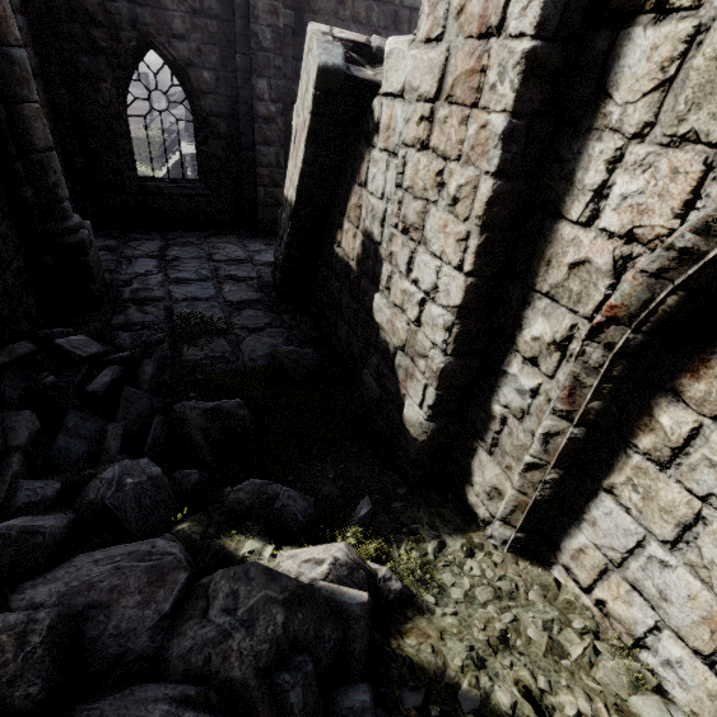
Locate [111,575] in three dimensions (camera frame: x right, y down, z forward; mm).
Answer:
(-1301, 1143, 2101)

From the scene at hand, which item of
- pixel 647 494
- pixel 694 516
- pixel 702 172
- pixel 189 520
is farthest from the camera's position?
pixel 189 520

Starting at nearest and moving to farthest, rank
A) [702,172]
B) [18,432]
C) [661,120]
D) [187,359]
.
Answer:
[702,172], [661,120], [18,432], [187,359]

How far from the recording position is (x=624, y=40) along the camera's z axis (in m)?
2.11

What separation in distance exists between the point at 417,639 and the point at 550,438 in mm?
1633

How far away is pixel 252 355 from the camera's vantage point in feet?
21.5

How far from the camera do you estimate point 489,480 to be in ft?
11.3

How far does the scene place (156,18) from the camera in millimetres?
9194

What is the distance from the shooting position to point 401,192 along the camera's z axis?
359 cm

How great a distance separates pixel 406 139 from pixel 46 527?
12.1 feet

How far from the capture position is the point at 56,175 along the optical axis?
6.38 meters

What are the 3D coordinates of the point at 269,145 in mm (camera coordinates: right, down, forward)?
(-2279, -5401, 10642)

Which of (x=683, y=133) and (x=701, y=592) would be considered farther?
(x=701, y=592)

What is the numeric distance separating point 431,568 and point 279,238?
623 centimetres

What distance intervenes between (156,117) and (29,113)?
45161 mm

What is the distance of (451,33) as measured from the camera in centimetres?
278

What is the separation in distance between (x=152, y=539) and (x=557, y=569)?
118 inches

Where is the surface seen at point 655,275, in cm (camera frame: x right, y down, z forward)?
(150, -41, 208)

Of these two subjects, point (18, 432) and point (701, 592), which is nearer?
point (701, 592)

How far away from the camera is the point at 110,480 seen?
2925 mm

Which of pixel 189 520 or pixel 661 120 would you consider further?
pixel 189 520

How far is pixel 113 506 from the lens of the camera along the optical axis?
2.71 metres

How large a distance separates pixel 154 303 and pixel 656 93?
25.2 ft
